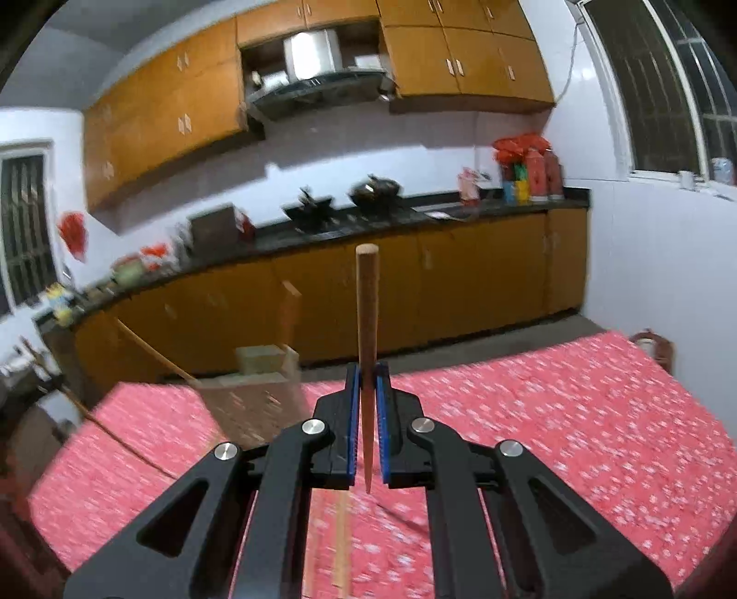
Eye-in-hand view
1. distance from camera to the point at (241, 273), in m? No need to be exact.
Its depth is about 1.41 m.
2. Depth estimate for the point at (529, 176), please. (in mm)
Depth: 1497 mm.
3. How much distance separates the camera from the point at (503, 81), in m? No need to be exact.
Approximately 1.24 m.
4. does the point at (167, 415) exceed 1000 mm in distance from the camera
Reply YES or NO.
NO
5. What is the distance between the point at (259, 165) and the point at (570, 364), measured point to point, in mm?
Best guess: 2032 mm.
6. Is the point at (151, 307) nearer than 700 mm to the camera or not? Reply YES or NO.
NO
